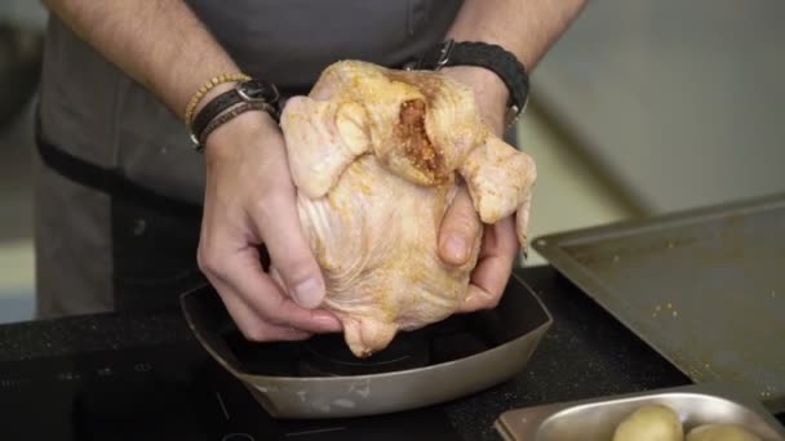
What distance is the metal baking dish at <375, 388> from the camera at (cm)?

The metal baking dish at <375, 388> sits 111.9 centimeters from the camera.

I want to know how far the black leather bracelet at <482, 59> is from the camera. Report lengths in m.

The black leather bracelet at <482, 59> sits 1.275 meters from the camera.

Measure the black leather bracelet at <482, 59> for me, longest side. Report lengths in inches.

Along its longest axis, the black leather bracelet at <482, 59> measures 3.2 inches.

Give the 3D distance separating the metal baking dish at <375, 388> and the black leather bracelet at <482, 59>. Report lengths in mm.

The black leather bracelet at <482, 59> lies at a distance from the metal baking dish at <375, 388> of about 296 millimeters.

